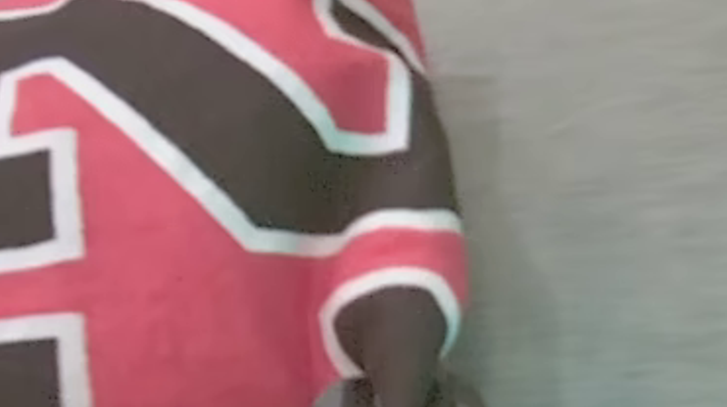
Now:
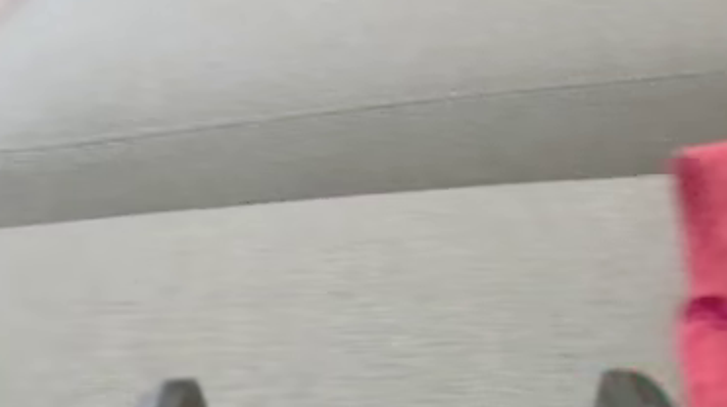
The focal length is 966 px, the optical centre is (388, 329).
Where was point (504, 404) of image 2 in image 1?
out of view
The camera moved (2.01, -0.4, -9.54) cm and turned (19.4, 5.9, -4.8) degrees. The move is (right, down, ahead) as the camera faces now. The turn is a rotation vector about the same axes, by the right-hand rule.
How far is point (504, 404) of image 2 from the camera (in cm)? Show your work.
Same point in image 1: out of view, so can't triangulate
Depth ≈ 23.8 cm
